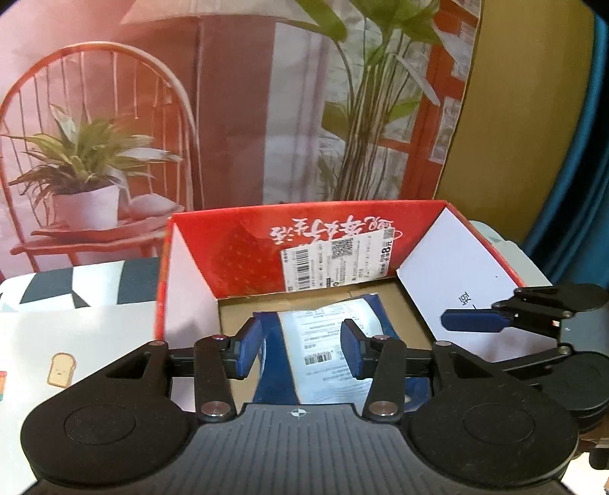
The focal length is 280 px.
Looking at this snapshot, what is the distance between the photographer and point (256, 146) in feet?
1.430

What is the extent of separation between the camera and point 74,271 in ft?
1.092

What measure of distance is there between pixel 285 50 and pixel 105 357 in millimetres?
463

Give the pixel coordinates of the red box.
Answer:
(244,244)

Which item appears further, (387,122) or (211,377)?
(387,122)

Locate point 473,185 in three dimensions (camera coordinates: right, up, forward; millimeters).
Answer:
(403, 163, 552)

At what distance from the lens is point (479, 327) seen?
182 millimetres

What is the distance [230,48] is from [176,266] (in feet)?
1.044

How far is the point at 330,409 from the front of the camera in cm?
6.1

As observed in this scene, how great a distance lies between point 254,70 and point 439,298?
1.285ft

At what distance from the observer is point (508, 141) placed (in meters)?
0.454

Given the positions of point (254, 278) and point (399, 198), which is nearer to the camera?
point (254, 278)

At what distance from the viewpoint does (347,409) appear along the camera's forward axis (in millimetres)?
61

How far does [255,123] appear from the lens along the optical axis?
40.7 centimetres

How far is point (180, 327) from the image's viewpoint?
179mm

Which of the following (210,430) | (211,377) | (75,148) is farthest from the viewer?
(75,148)

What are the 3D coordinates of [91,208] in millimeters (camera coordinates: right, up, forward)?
(-369, 86, 401)

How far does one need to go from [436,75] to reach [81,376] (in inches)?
27.52

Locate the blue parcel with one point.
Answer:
[335,343]
